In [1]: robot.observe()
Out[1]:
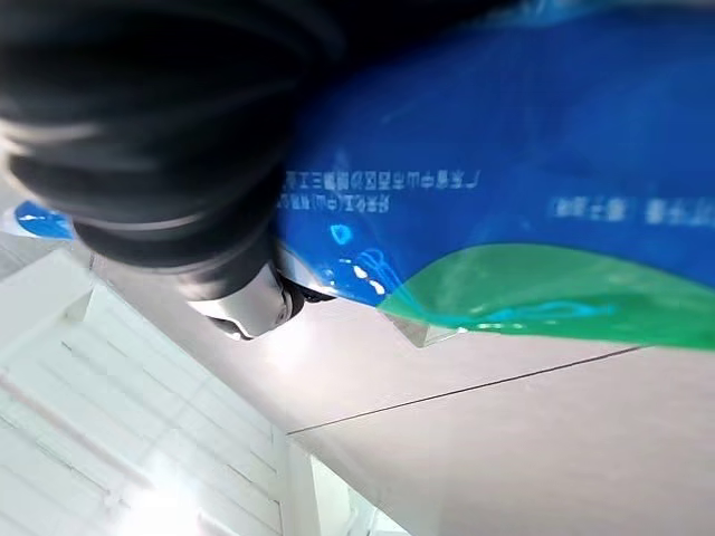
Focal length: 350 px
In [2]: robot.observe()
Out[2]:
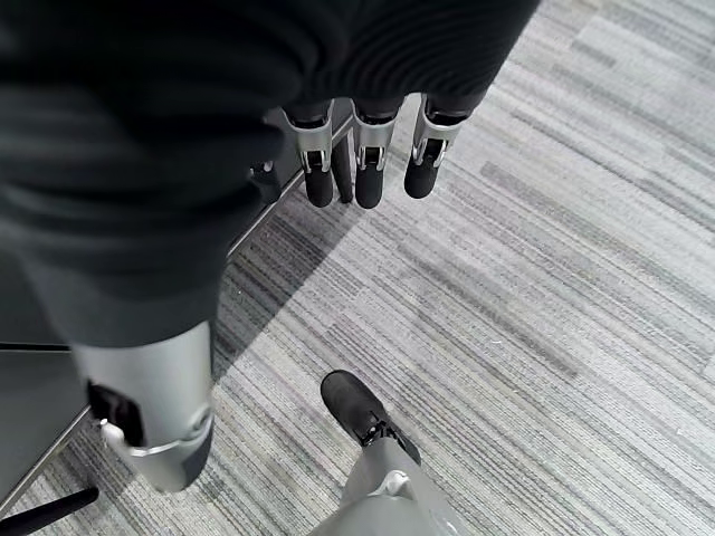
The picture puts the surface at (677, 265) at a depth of 21.5 inches.
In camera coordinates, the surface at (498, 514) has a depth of 19.4 inches.
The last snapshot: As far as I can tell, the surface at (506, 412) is 20.5 inches from the camera.
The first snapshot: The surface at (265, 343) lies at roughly 41.8 inches from the camera.
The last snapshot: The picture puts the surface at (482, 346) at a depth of 21.5 inches.
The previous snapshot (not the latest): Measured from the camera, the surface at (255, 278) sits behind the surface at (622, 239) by 1.7 inches.
